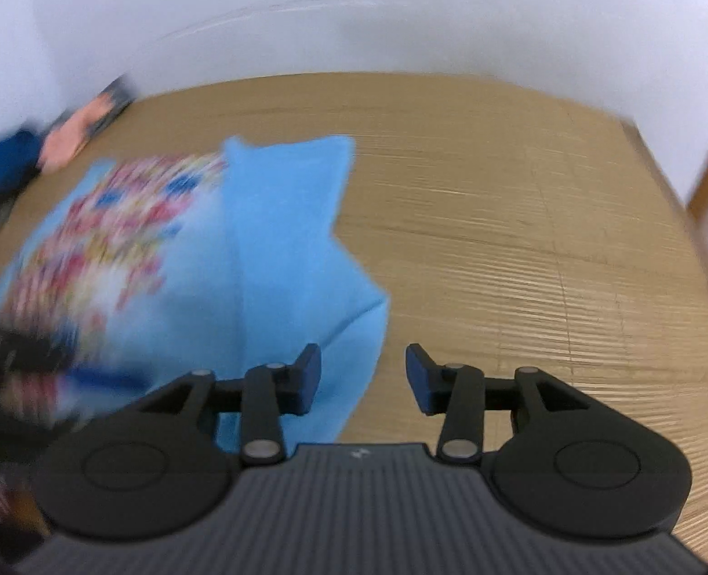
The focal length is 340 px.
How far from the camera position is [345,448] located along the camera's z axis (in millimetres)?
62

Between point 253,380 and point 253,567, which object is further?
point 253,380

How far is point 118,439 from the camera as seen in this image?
0.055m

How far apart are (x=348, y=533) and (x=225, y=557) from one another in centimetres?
1.8

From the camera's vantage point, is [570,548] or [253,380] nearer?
[570,548]

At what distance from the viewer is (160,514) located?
0.038 meters

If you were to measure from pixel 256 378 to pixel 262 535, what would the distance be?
2.27 inches

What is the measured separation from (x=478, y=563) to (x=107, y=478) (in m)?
0.065

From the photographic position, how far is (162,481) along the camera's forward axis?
0.046 m

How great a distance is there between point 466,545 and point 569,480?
0.024 meters

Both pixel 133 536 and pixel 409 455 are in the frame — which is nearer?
pixel 133 536

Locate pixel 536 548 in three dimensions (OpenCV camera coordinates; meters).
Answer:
(0.026, 0.038, 0.032)

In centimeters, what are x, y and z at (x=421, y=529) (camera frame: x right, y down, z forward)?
(1.0, 3.6, 4.0)

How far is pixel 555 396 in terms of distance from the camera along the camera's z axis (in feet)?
0.263

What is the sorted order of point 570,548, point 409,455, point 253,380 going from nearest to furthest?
point 570,548 → point 409,455 → point 253,380

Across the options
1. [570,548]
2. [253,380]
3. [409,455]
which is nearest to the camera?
[570,548]

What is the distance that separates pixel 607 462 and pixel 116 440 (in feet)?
0.333

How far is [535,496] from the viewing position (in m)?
0.043

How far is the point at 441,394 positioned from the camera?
3.78 inches

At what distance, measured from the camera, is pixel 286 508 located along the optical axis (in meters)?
0.045

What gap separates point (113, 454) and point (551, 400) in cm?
11.0

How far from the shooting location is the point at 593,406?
6.8 centimetres

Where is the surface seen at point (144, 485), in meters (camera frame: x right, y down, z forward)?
(-0.037, 0.035, 0.044)
